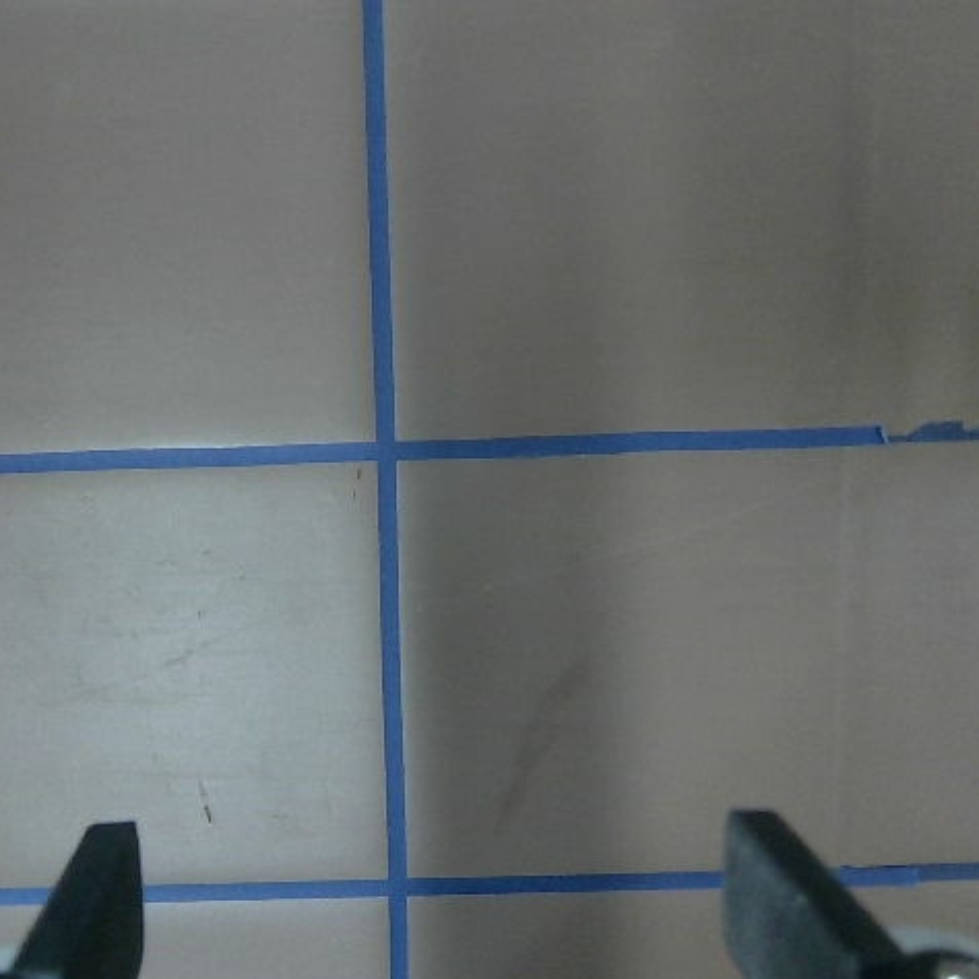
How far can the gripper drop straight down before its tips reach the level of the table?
The drop is 34.1 centimetres.
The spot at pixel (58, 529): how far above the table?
Its height is 0.0 centimetres.
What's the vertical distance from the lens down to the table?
It's 49.5 centimetres up.
